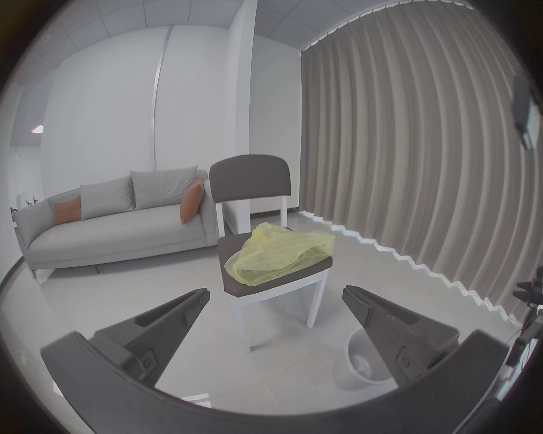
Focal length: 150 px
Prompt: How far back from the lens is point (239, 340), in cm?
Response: ~57.0 cm

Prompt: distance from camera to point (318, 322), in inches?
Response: ~26.4 in

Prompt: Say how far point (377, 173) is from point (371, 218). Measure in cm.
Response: ~48.1 cm

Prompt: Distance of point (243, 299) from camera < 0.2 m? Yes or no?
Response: no

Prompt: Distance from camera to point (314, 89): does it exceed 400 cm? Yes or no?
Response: no

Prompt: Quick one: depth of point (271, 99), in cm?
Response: ~177.2 cm

